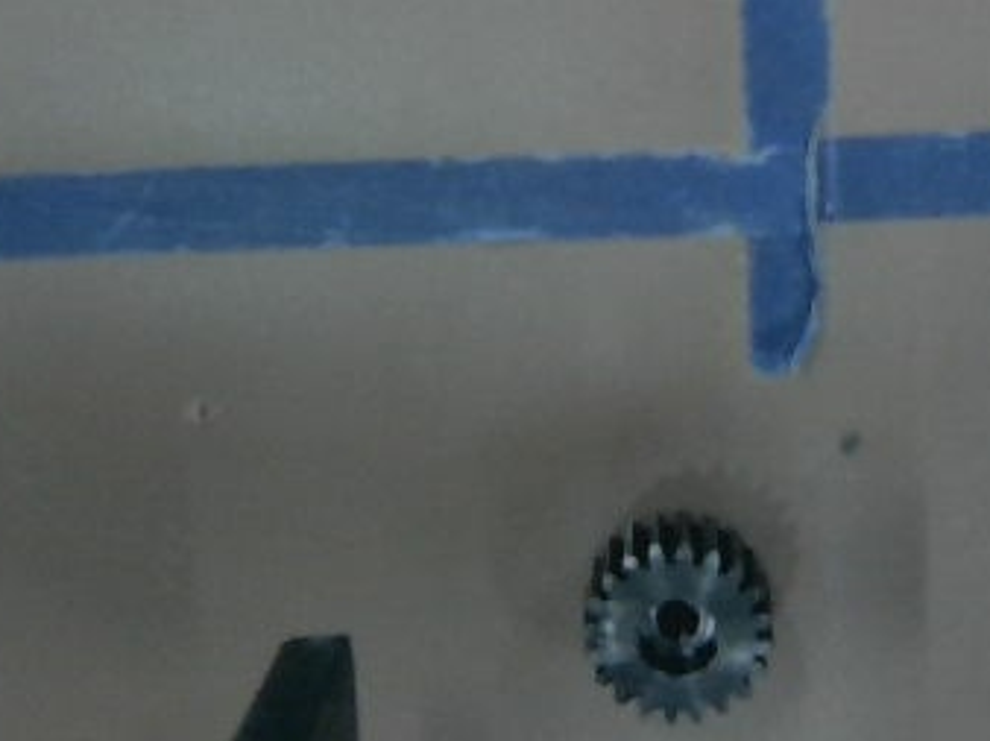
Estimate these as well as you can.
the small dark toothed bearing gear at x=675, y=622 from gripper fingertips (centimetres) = 0.9
